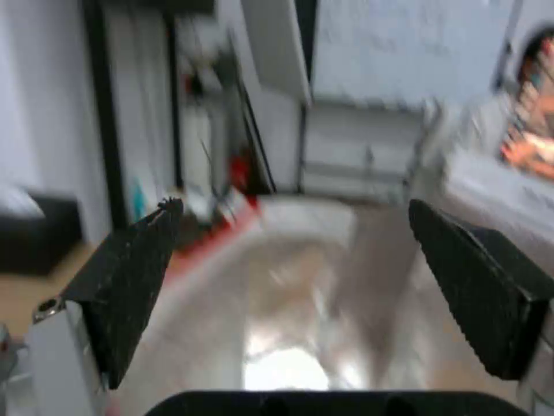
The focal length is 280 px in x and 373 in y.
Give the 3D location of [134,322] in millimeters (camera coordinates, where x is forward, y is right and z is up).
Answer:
(87, -45, -27)

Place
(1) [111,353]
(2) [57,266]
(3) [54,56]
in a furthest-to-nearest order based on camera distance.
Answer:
(3) [54,56] > (2) [57,266] > (1) [111,353]

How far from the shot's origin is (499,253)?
0.282 ft

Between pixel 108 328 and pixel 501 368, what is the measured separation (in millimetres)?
110

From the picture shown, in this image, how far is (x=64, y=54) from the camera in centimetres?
73.2

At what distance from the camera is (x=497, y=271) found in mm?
81

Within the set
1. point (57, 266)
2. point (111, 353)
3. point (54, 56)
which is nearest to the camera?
point (111, 353)

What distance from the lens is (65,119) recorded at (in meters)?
0.764

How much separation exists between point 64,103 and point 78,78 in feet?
0.249

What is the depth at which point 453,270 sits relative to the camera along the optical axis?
100mm

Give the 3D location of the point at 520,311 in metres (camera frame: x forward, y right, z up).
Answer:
(0.074, 0.065, -0.021)

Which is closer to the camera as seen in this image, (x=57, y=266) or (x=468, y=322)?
(x=468, y=322)

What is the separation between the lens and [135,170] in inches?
39.46

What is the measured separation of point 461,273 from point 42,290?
2.032 feet

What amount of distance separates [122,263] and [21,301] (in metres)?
0.552

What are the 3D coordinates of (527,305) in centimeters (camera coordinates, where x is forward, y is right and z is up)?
(7.2, 6.5, -1.9)

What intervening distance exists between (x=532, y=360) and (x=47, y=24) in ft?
3.064

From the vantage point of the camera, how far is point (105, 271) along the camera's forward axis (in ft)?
0.254

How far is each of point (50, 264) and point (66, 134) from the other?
398 mm

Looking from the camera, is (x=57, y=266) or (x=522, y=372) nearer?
(x=522, y=372)

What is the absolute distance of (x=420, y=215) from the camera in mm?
119

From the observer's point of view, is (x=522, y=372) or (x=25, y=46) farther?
(x=25, y=46)

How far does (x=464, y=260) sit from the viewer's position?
0.095 m
